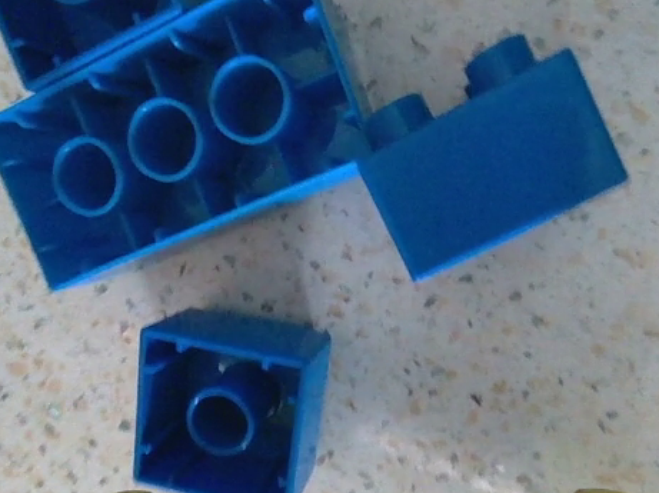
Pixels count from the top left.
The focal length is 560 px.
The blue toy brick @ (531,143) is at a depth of 7.3cm.
